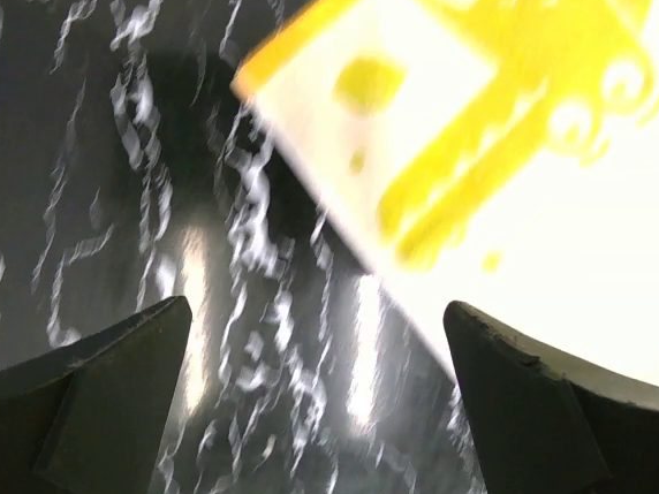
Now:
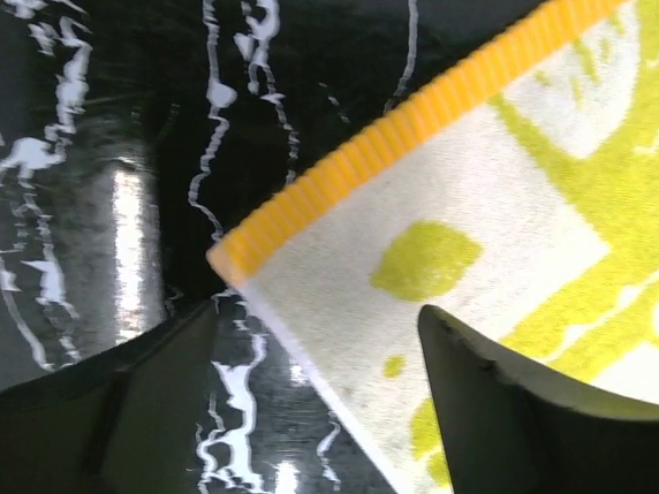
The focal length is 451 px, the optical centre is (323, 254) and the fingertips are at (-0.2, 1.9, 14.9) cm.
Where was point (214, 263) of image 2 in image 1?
[236, 87]
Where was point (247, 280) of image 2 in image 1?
[259, 91]
